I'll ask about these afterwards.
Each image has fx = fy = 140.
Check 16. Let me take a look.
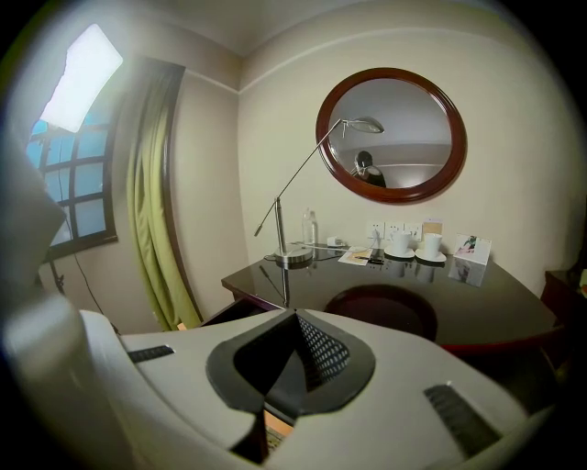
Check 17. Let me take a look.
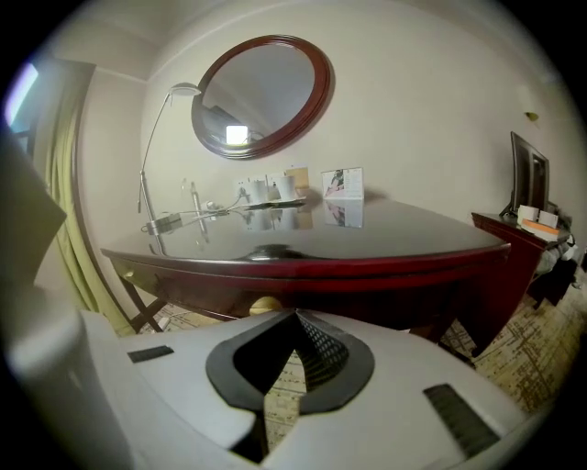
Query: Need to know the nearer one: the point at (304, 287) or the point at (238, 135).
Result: the point at (304, 287)
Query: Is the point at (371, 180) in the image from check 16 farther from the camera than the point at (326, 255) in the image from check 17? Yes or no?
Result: yes
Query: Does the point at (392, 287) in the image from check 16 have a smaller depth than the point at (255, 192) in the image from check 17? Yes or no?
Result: yes
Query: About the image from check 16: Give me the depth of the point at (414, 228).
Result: 21.6 inches
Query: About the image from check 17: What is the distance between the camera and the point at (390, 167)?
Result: 19.3 inches
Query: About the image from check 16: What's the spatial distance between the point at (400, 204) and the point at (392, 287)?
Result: 17.8 inches
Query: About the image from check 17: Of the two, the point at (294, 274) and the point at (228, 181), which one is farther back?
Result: the point at (228, 181)
